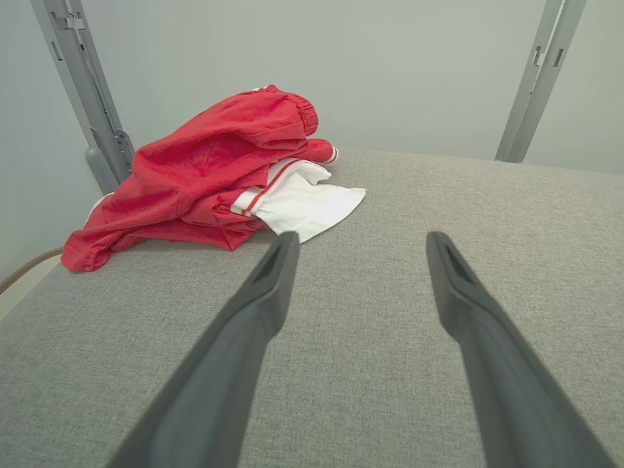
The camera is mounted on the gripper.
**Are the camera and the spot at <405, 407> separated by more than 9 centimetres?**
yep

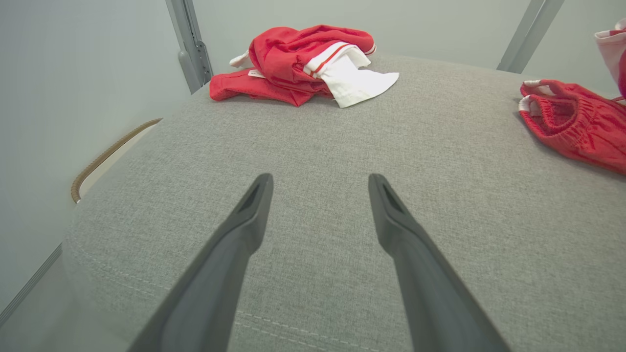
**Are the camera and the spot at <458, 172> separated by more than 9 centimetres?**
yep

